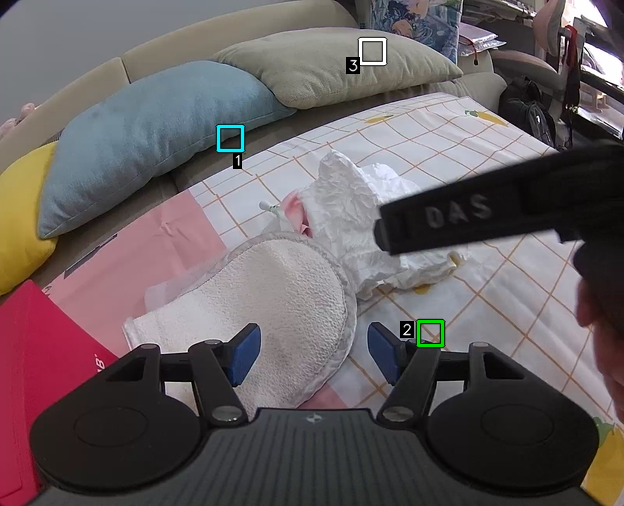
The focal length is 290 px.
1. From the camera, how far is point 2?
171 mm
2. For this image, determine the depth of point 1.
412 mm
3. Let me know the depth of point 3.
407 mm
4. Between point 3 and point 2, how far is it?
478 mm
